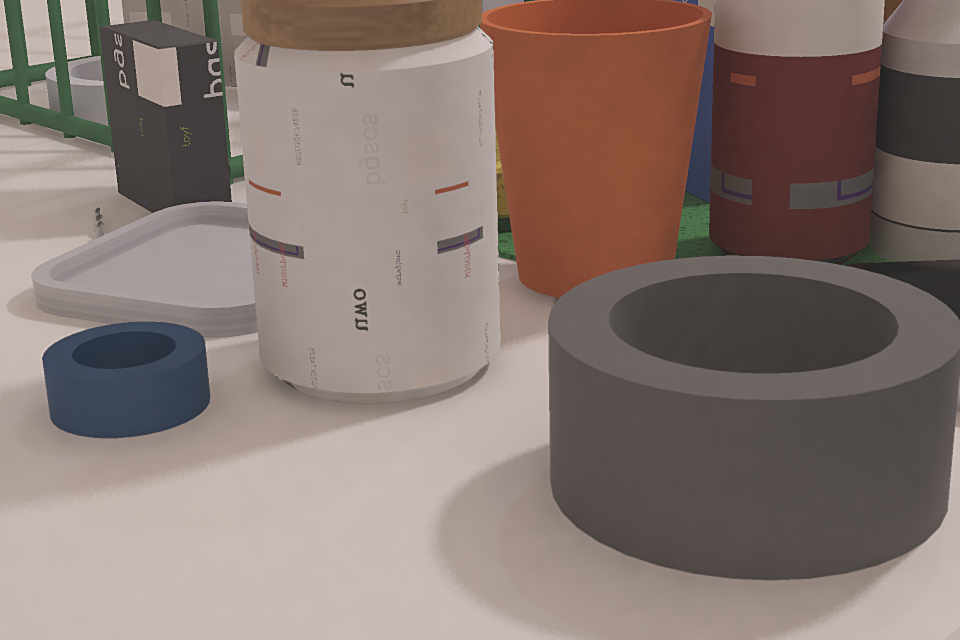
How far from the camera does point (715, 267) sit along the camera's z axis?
448 millimetres

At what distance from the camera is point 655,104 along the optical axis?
0.528 metres

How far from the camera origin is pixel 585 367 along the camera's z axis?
0.382 m

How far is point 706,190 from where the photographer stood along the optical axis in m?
0.671

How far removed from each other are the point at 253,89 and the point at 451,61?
60 mm

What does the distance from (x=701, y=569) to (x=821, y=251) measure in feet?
0.750

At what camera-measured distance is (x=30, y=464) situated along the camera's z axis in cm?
44.7

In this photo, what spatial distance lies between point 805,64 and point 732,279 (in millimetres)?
140

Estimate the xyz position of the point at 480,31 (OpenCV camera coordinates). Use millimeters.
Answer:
(0, -90, 475)

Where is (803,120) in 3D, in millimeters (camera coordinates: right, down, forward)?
(118, -73, 557)

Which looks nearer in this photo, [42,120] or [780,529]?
[780,529]

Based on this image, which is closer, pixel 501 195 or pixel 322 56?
pixel 322 56

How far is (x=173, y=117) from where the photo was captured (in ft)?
2.137

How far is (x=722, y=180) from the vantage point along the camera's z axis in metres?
0.584

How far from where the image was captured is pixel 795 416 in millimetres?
359

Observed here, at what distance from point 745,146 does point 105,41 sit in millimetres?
301

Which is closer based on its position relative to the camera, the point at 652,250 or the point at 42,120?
the point at 652,250
